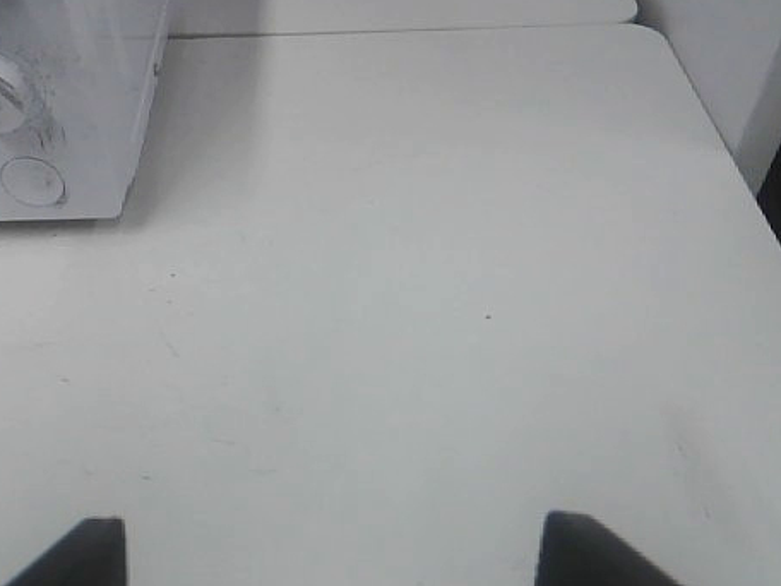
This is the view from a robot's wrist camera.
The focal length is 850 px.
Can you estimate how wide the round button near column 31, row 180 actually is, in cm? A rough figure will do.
3cm.
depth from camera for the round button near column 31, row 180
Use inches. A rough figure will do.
20in.
